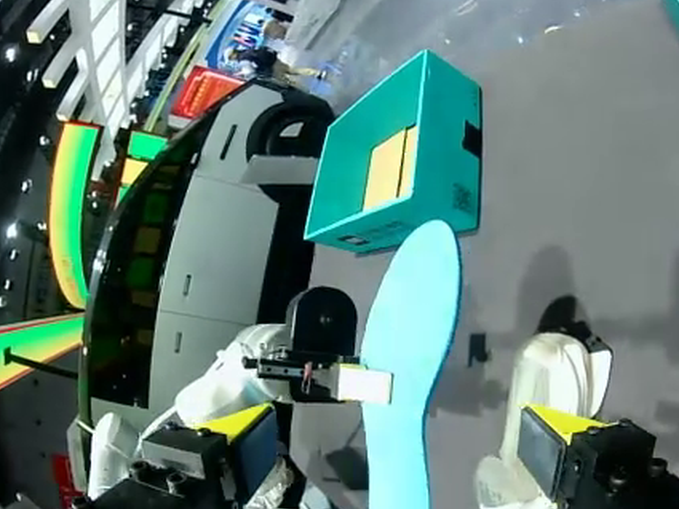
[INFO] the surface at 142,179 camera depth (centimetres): 225.7
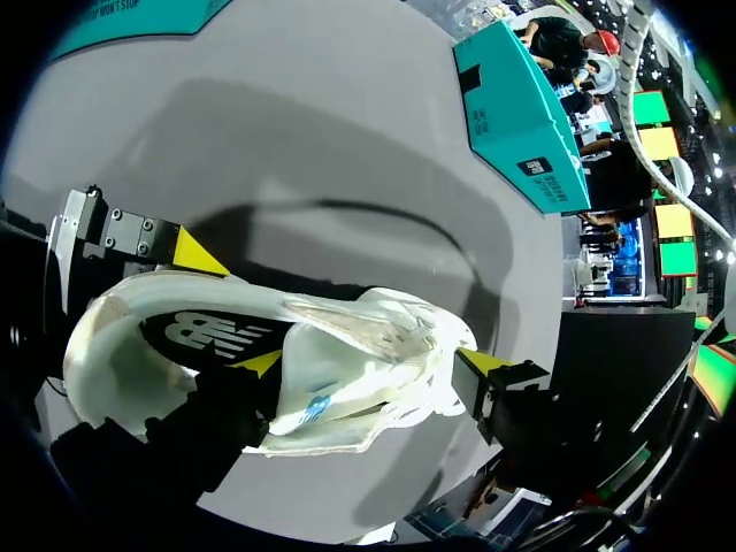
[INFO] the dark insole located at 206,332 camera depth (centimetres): 10.5
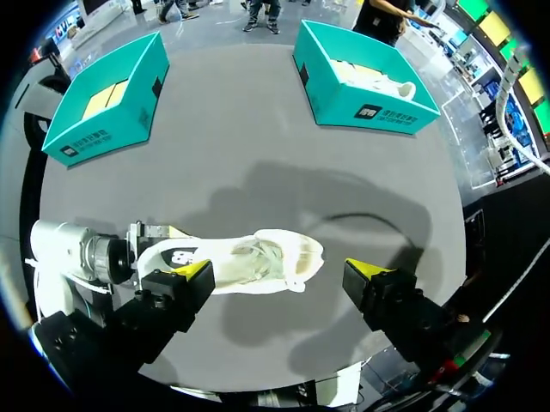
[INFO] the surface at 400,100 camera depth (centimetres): 29.2
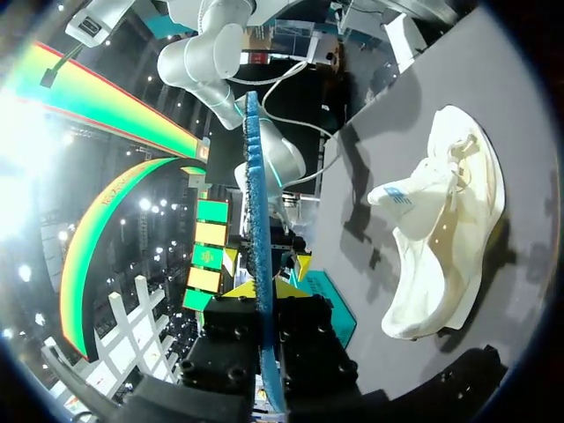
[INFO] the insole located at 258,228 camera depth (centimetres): 7.8
